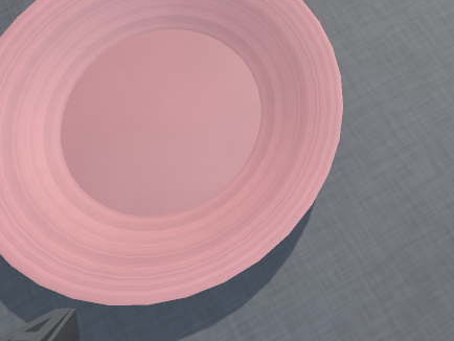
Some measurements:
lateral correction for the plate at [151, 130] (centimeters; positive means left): 7.2
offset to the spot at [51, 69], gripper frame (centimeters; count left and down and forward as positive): 13.8, -5.5, 16.9
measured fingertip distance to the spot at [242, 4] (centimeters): 20.4
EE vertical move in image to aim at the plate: up
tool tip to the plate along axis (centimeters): 14.7
